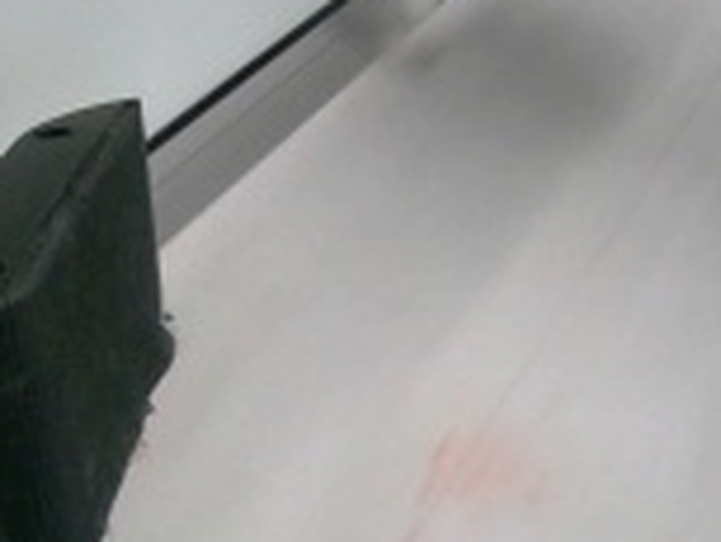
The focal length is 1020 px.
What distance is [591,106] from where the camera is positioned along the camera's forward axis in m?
0.29

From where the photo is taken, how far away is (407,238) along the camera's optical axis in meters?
0.25

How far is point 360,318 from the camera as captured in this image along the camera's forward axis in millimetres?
228

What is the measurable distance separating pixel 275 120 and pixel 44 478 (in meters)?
0.18

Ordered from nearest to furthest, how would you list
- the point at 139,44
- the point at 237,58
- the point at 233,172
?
the point at 139,44, the point at 237,58, the point at 233,172

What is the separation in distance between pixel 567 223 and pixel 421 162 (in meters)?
0.04

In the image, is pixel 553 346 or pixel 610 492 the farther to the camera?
pixel 553 346

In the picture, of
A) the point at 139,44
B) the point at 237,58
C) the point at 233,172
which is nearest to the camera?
the point at 139,44

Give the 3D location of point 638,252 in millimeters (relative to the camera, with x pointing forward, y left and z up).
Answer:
(265, -73, 5)

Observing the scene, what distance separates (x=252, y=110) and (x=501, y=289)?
0.250 feet

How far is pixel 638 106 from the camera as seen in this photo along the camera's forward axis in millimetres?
301

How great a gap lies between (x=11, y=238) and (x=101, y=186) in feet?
0.05

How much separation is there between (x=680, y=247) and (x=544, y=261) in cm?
4.4

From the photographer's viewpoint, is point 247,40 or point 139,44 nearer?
point 139,44

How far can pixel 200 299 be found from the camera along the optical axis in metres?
0.22

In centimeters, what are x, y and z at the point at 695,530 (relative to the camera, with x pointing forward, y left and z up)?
(21.9, -7.3, -5.7)

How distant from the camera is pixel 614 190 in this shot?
0.908 ft

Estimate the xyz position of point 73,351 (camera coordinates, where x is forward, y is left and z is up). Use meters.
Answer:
(0.087, 0.024, -0.007)

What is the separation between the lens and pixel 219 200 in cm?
23.6

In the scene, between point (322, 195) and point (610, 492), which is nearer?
point (610, 492)

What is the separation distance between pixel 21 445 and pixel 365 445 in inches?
5.26

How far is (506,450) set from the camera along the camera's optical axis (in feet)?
0.72

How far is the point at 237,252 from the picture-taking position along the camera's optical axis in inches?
9.03
